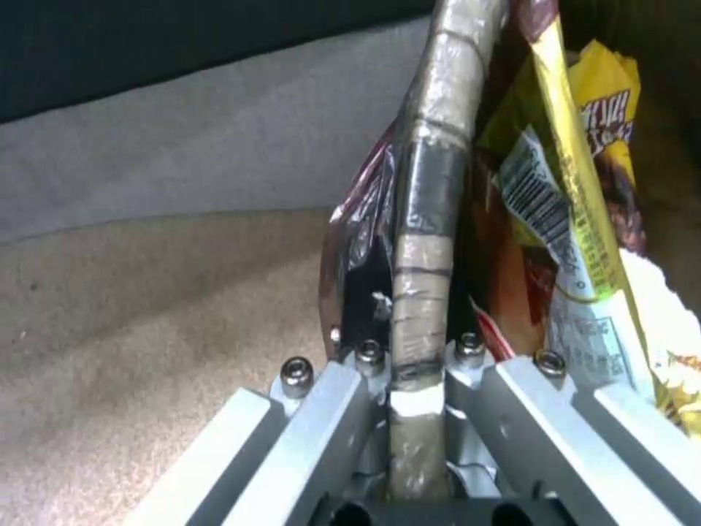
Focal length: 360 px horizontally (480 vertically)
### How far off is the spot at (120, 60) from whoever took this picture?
21.9 centimeters

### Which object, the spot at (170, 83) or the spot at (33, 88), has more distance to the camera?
The spot at (170, 83)

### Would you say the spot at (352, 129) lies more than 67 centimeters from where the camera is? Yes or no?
No

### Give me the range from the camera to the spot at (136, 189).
37.4 centimeters

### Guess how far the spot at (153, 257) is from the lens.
39.2 centimeters

